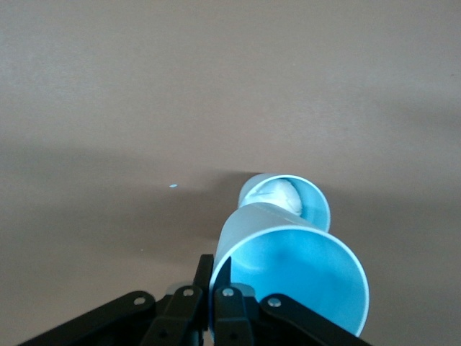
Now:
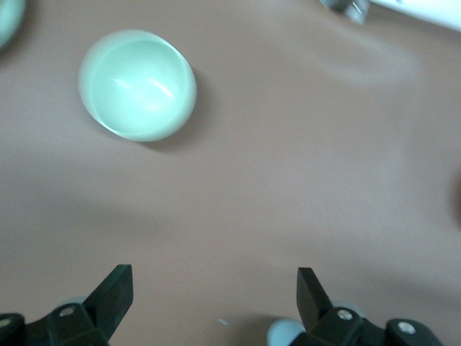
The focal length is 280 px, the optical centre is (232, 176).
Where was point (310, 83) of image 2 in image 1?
out of view
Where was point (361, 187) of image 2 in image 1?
out of view
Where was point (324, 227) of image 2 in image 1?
[306, 36]
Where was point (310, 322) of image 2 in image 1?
on the gripper
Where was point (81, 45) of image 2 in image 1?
out of view
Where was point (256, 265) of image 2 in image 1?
[212, 102]
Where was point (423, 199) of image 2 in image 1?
out of view
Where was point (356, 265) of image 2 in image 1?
[356, 91]
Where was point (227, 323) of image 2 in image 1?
[181, 188]
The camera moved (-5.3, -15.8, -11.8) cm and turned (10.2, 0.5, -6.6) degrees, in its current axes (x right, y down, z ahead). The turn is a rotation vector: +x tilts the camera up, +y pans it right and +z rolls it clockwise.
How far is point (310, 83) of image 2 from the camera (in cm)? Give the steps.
Same point in image 1: out of view, so can't triangulate
Depth by eye ~ 42.4 cm
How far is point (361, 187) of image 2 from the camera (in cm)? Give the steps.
Same point in image 1: out of view, so can't triangulate
Depth by eye ~ 42.7 cm
